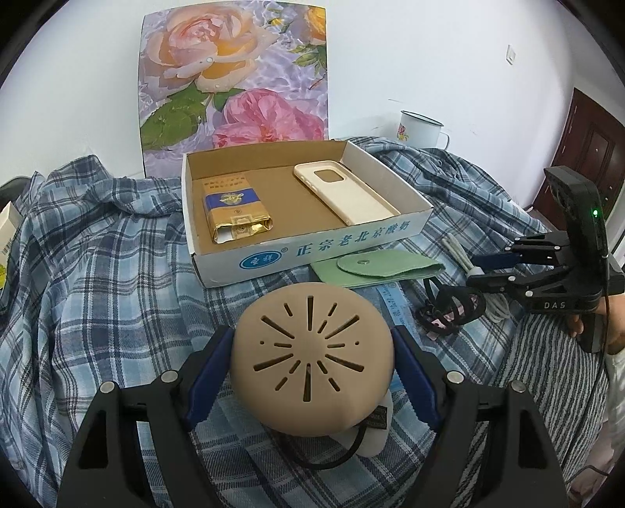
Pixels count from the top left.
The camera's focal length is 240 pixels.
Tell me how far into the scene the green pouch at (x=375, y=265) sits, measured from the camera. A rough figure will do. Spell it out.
Seven inches
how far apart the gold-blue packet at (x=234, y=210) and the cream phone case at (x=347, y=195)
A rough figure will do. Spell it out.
Six inches
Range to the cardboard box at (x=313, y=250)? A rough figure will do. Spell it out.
Eight inches
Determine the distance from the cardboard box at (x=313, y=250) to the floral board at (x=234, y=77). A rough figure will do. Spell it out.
Eleven inches
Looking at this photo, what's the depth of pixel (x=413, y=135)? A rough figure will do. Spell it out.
Seventeen inches
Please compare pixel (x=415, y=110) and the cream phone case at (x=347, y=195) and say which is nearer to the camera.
The cream phone case at (x=347, y=195)
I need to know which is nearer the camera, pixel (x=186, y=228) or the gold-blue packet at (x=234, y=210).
Pixel (x=186, y=228)
